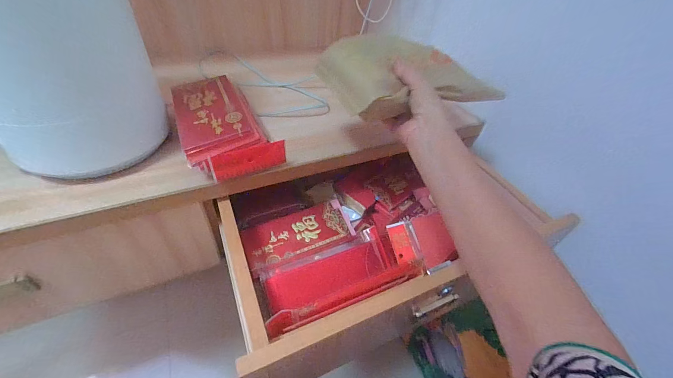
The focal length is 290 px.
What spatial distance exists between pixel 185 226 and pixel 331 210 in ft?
0.779

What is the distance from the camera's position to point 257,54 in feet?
2.494

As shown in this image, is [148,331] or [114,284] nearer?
[114,284]

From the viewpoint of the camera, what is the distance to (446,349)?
822 mm

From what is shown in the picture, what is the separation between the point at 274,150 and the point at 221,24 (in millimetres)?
488

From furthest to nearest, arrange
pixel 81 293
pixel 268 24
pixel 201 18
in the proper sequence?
pixel 268 24 → pixel 201 18 → pixel 81 293

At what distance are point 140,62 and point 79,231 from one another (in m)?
0.227

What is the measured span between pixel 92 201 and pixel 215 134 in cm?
16.4

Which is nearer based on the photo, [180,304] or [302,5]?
[302,5]

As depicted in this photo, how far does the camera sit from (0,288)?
1.187ft

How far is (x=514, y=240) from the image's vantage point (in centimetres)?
26.8

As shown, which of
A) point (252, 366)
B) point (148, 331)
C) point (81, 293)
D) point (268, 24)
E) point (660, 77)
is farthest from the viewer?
point (148, 331)

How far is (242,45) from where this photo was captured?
2.407ft

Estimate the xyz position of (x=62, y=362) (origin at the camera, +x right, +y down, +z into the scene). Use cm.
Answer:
(-96.1, 61.1, 102.3)

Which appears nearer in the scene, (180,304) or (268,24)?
(268,24)

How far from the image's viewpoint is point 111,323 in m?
1.095

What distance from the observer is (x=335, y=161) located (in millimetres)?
461

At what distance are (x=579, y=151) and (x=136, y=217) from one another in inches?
25.28

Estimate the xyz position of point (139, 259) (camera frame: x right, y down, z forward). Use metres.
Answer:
(-0.293, 0.105, 0.434)

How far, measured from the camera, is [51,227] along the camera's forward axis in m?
0.342

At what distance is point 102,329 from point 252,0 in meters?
1.241

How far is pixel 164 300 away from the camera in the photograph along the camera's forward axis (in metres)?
1.175

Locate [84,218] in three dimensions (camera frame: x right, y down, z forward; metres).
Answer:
(-0.304, 0.035, 0.351)
